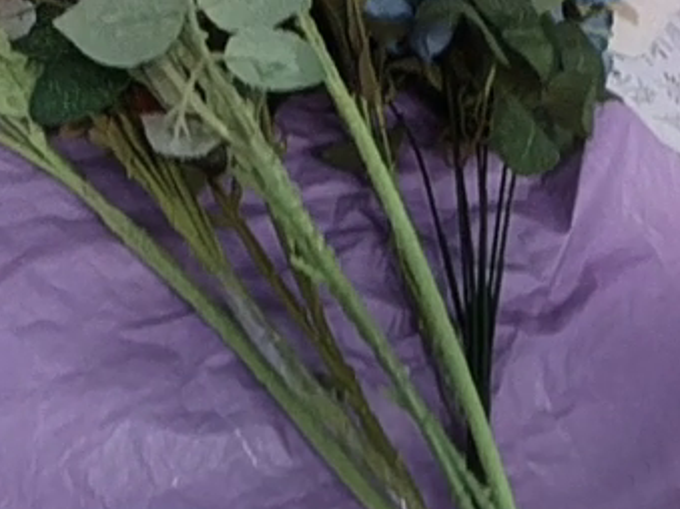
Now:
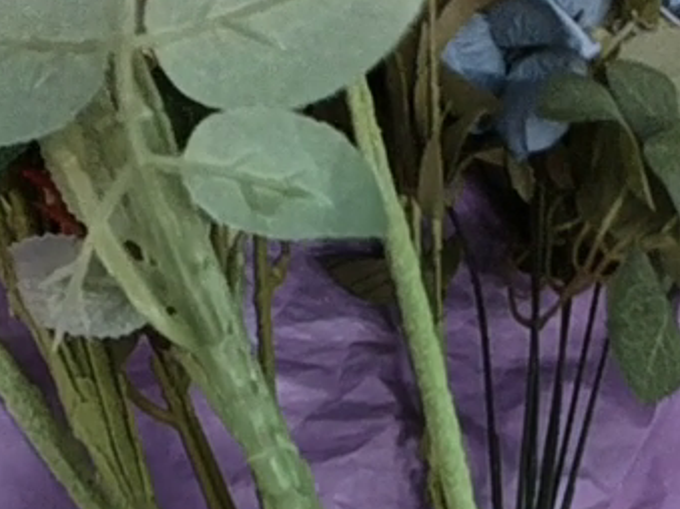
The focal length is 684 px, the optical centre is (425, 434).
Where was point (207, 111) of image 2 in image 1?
[231, 34]
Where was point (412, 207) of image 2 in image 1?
[360, 101]
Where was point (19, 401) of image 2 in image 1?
[133, 235]
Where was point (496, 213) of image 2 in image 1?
[430, 111]
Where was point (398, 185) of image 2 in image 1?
[349, 89]
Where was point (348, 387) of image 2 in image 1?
[338, 220]
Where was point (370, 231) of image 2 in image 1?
[319, 80]
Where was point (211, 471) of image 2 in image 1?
[256, 248]
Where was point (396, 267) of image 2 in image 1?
[352, 129]
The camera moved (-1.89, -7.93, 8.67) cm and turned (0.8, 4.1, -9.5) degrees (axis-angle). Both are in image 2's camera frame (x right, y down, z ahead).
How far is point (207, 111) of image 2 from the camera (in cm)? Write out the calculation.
Match in image 1: (231, 34)
Lens distortion: too large to triangulate
Estimated depth ≈ 8.4 cm
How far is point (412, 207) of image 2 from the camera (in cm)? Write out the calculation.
Match in image 1: (360, 101)
Lens distortion: too large to triangulate
Estimated depth ≈ 17.7 cm
